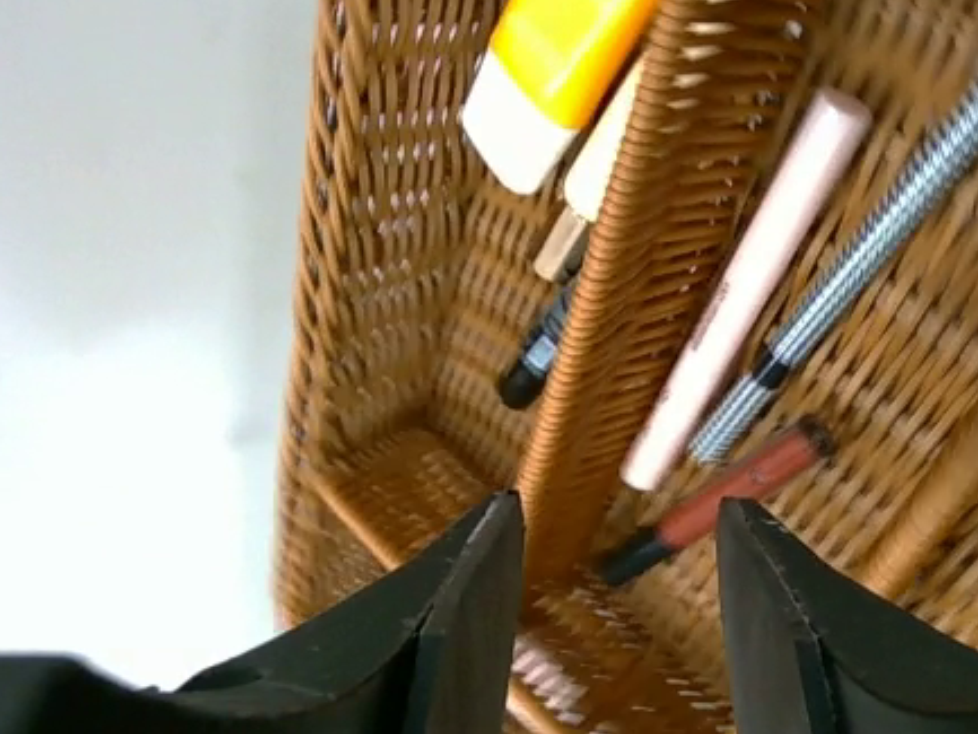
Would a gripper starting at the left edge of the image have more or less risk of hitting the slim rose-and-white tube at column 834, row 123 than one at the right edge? Less.
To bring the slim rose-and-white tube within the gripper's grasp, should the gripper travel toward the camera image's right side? Yes.
